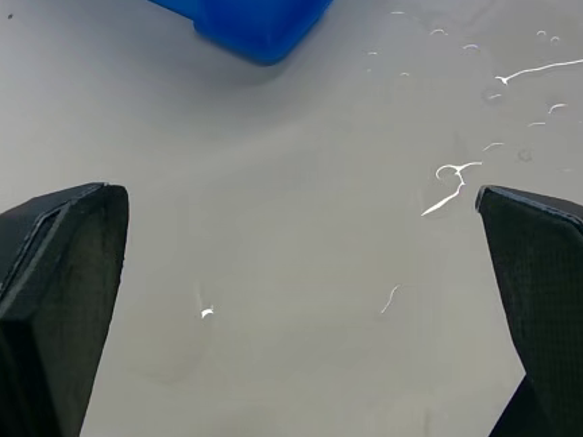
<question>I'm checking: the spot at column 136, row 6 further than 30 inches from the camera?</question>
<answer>nope</answer>
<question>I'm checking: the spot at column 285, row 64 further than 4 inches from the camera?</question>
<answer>yep</answer>
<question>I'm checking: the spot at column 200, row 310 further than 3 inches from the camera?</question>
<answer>yep</answer>
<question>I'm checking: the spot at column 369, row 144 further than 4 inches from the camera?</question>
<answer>yep</answer>
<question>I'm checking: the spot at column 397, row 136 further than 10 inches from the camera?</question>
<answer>nope</answer>
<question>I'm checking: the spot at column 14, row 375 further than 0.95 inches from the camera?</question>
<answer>yep</answer>
